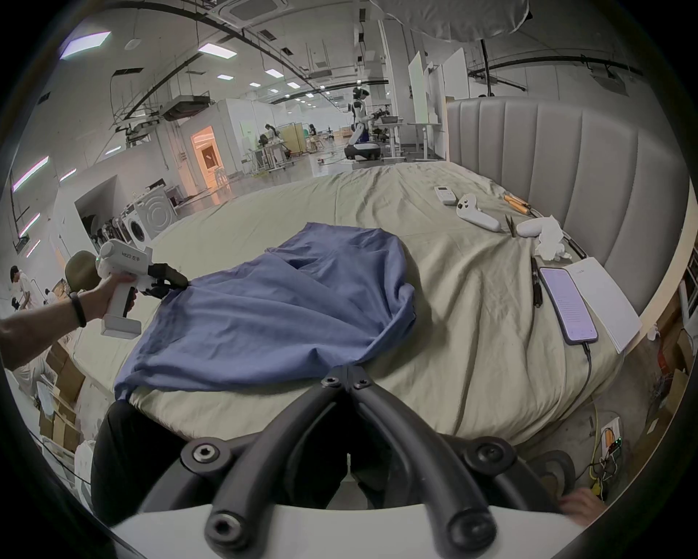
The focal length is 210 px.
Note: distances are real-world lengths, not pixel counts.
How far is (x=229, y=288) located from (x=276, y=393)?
0.225 metres

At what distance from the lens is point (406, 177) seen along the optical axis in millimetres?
747

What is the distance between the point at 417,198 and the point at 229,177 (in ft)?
24.221

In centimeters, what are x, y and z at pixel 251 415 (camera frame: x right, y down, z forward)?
(-11.3, 15.5, 18.6)

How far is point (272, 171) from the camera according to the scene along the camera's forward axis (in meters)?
4.925

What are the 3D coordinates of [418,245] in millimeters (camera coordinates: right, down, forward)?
(134, -66, 383)

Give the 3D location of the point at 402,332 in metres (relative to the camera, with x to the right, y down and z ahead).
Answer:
(0.062, 0.061, 0.229)

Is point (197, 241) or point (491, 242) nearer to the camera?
point (491, 242)

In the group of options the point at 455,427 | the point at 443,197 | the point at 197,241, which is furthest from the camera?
the point at 197,241

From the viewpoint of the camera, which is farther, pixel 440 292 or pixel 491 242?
pixel 491 242

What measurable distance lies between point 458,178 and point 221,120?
766.7 centimetres

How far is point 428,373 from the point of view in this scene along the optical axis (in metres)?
0.202

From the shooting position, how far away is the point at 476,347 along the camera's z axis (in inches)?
8.30

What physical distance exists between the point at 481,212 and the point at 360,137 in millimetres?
4082

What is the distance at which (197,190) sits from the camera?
5.698m

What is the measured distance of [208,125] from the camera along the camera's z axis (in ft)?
14.859

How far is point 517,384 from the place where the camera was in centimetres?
16.2

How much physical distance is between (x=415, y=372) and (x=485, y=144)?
85.1 centimetres

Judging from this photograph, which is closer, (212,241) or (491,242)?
(491,242)

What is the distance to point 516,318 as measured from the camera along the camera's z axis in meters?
0.222

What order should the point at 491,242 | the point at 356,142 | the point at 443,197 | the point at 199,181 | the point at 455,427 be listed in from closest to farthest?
the point at 455,427 < the point at 491,242 < the point at 443,197 < the point at 356,142 < the point at 199,181

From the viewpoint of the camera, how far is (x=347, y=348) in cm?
22.6

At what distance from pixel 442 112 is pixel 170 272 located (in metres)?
3.893
